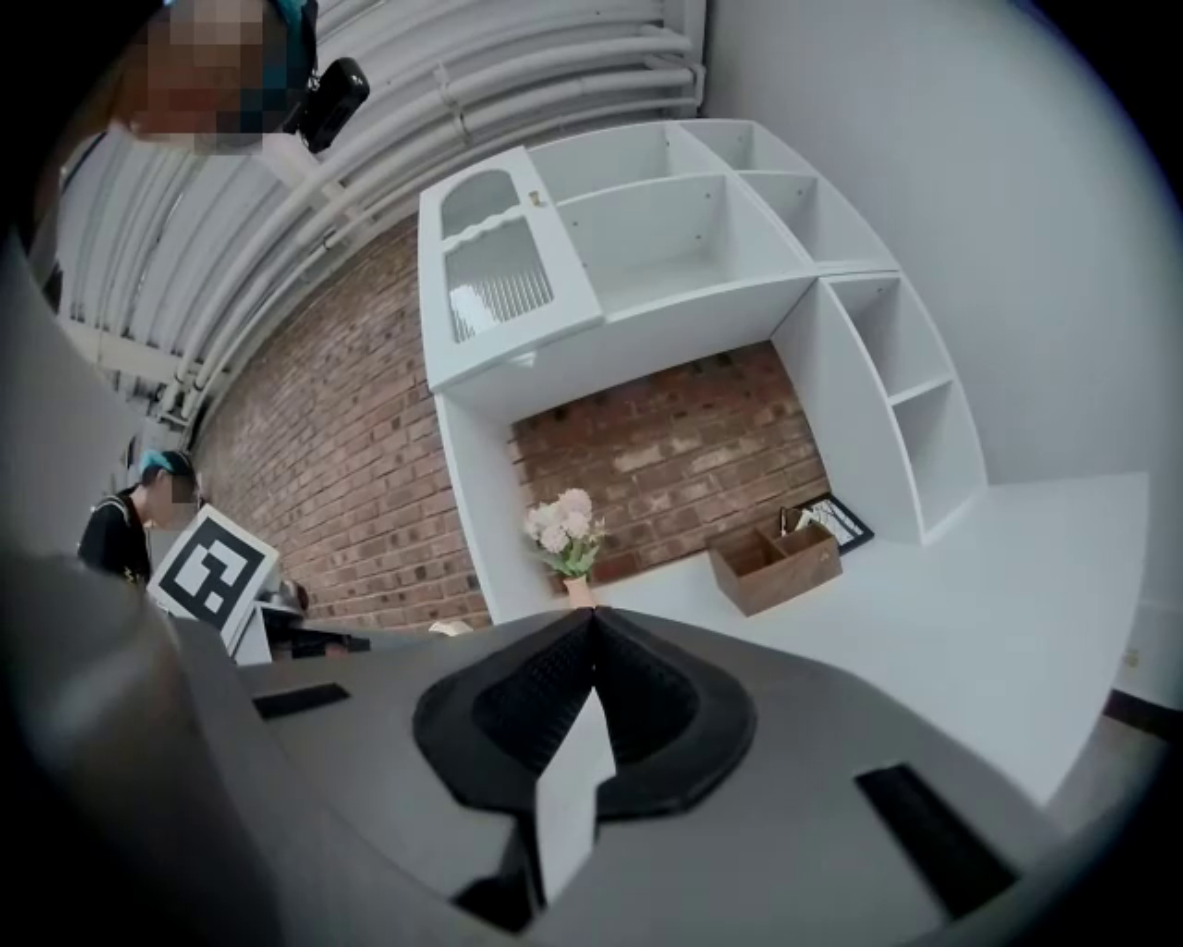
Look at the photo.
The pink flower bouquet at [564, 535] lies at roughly 430 mm from the camera.
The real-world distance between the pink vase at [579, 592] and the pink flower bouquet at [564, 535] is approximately 161 mm.
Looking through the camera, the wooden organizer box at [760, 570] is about 393 mm away.
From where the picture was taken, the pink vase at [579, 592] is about 516 mm away.
